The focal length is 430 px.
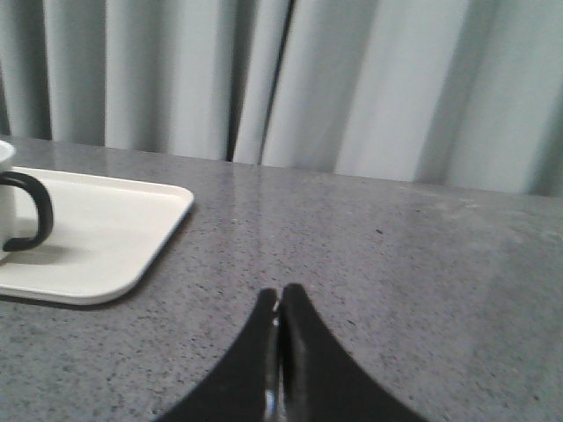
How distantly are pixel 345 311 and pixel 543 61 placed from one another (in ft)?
1.550

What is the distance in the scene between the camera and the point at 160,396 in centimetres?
24.7

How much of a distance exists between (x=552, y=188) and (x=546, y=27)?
0.784 ft

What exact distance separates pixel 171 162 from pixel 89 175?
117 millimetres

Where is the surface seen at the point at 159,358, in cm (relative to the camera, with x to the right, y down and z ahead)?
(-7.5, 9.9, 27.4)

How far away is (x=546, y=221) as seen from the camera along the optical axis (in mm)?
558

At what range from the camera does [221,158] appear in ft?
2.192

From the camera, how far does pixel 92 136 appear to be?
70.4 centimetres

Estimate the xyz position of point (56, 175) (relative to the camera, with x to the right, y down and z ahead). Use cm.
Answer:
(-25.8, -3.0, 50.8)

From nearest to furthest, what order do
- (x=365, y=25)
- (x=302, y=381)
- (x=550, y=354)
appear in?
(x=302, y=381)
(x=550, y=354)
(x=365, y=25)

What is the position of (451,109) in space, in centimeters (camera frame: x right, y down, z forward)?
(24.7, -13.1, 62.3)

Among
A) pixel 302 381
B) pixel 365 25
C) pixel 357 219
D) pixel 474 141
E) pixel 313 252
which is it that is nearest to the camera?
pixel 302 381

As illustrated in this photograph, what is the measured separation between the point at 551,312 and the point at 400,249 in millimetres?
137

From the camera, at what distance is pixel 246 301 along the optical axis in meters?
0.336

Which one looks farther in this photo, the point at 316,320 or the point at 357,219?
the point at 357,219

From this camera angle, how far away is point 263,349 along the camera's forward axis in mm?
81

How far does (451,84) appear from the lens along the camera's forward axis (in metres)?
0.603

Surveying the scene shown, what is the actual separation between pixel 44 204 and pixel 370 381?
326mm

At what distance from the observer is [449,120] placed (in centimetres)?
63.0

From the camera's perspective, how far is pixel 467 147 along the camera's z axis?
2.137 feet

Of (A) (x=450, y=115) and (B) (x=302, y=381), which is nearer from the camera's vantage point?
(B) (x=302, y=381)

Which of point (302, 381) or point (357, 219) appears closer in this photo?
point (302, 381)

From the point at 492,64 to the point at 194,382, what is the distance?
1.854 feet
